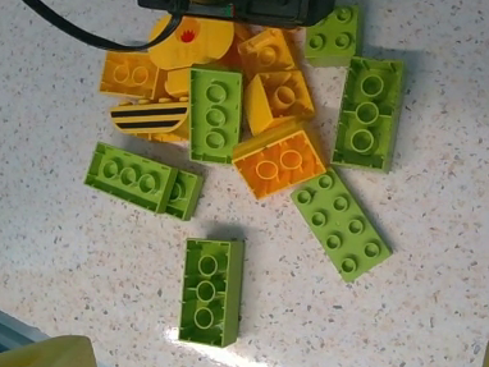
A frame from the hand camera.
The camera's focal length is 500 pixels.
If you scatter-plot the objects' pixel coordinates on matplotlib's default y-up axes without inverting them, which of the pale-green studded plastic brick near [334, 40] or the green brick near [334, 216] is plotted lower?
The pale-green studded plastic brick.
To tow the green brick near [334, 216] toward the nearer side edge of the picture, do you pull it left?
No.
